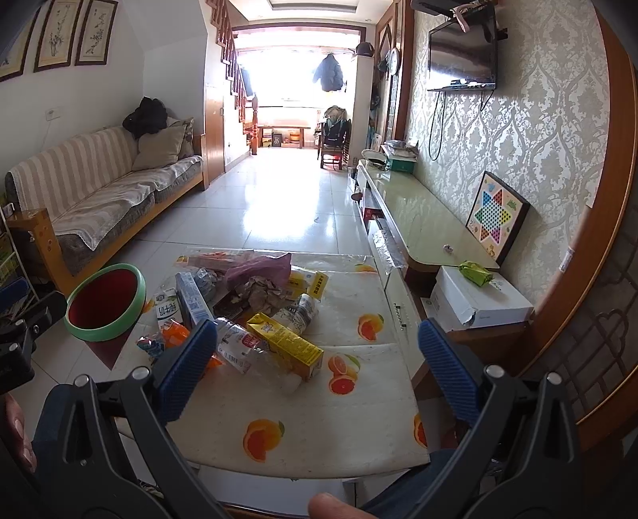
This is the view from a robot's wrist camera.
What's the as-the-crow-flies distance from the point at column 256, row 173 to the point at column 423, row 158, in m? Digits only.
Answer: 2.04
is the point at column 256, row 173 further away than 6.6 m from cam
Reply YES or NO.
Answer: NO
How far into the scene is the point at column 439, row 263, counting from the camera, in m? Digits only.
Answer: 0.74
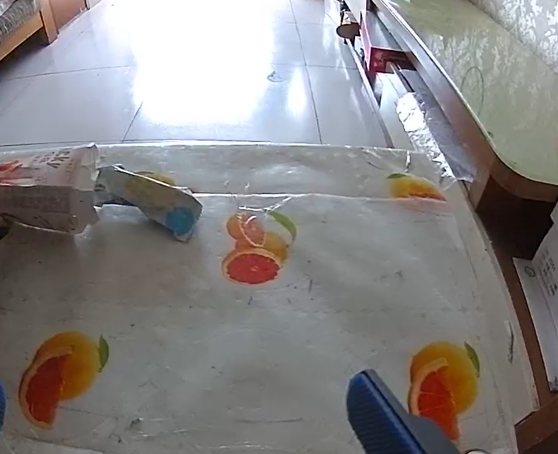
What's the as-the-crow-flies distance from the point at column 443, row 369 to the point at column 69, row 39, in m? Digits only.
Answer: 2.34
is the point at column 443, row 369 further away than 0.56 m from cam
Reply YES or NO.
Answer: NO
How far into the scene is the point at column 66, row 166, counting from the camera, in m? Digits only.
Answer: 0.29
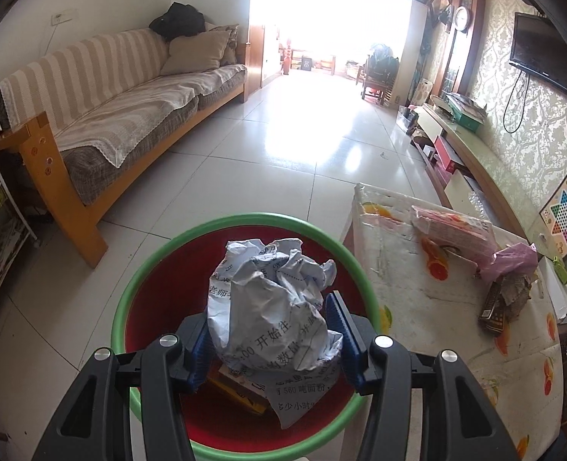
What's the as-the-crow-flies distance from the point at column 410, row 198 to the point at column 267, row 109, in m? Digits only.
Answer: 1.77
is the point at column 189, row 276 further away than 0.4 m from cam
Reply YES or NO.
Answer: NO
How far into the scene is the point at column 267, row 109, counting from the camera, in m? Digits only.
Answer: 1.80
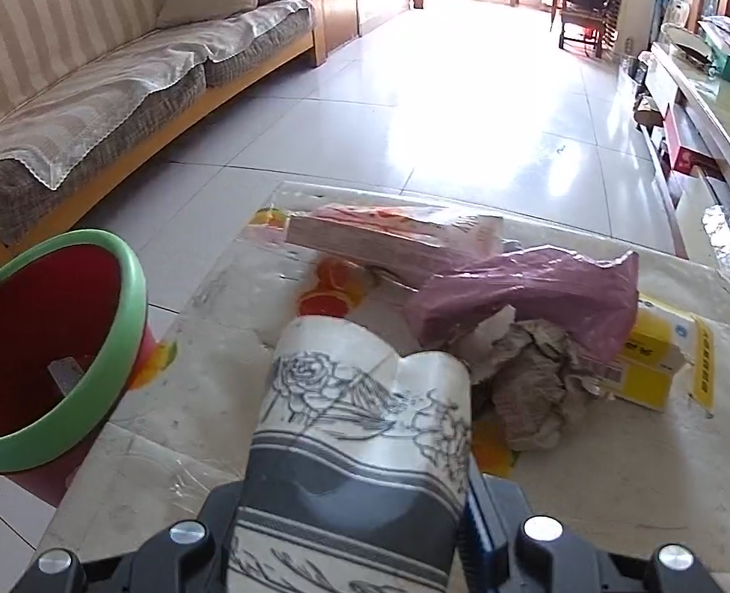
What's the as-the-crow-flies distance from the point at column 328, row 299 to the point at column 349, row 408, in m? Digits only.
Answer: 0.27
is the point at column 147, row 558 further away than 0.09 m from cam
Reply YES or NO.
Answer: NO
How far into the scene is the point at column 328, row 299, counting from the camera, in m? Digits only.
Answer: 0.35
